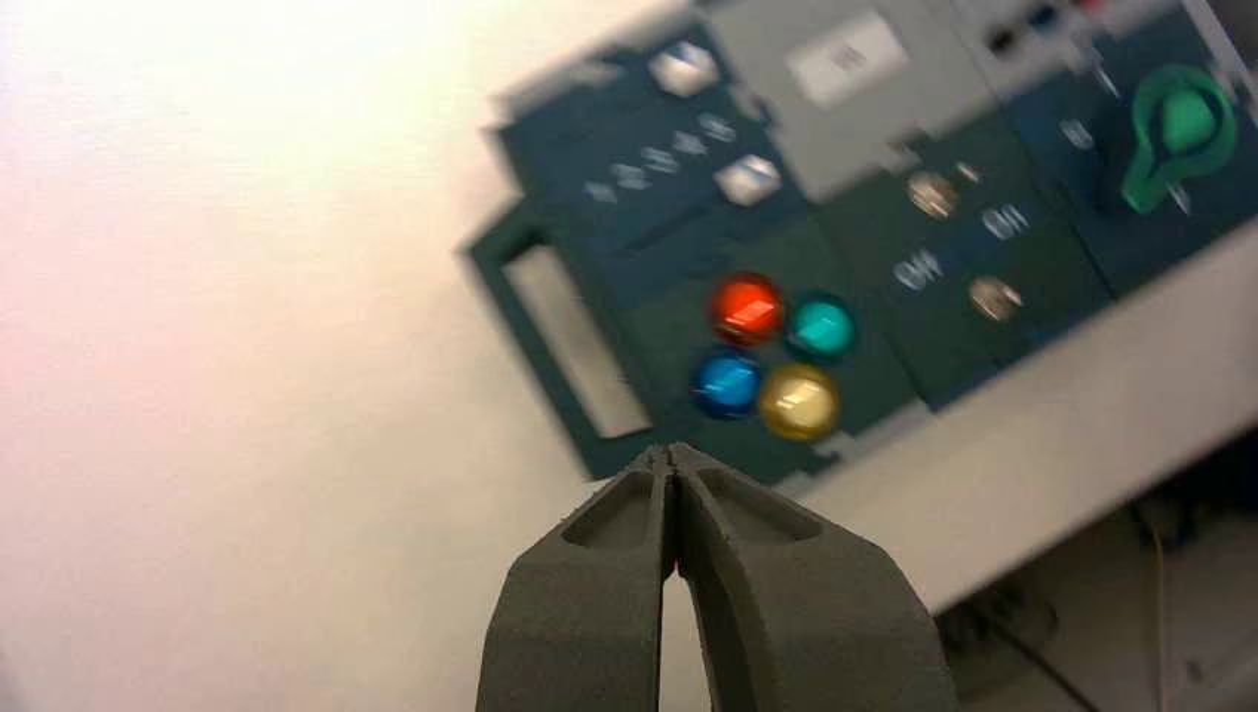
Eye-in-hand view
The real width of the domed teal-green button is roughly 2.7cm.
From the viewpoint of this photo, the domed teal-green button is 27.4cm away.
